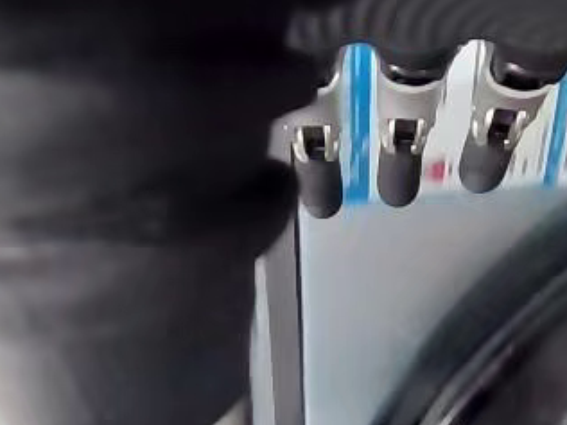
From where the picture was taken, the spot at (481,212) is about 21.7 centimetres away.
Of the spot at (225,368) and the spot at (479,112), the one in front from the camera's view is the spot at (225,368).
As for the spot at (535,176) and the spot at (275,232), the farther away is the spot at (535,176).
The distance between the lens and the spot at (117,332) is 5.7 centimetres.
